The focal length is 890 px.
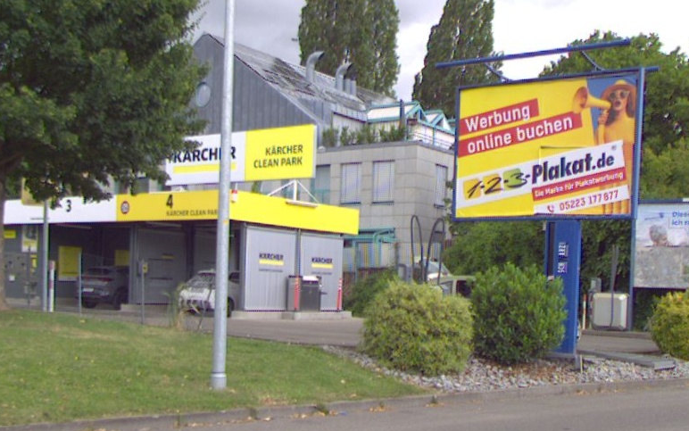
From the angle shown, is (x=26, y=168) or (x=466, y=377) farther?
(x=26, y=168)

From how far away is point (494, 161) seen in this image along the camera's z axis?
17989 millimetres

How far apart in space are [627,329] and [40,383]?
20244mm

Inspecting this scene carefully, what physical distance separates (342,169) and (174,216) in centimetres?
1661

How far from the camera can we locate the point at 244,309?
25257 millimetres

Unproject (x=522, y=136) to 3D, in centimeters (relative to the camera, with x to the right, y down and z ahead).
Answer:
(347, -147, 1771)

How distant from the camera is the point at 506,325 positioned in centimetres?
1440

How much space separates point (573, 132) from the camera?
1717cm

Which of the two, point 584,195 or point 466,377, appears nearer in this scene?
point 466,377

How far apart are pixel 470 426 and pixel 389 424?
962 millimetres

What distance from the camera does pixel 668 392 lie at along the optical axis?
47.2 feet

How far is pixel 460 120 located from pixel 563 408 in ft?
26.0

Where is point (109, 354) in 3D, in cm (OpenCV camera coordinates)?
(-300, 170, 1105)

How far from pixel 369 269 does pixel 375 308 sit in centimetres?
2319

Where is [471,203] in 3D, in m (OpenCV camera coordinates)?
(2.57, -0.22, 18.18)

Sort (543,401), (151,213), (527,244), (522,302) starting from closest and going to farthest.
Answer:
(543,401) < (522,302) < (151,213) < (527,244)

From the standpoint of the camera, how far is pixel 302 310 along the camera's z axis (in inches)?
1042

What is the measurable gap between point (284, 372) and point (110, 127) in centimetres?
472

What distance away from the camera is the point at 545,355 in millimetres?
15641

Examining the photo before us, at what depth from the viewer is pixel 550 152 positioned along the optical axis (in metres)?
17.4

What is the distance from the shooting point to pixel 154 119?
13.8 m

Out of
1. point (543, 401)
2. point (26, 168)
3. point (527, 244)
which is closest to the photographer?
point (543, 401)
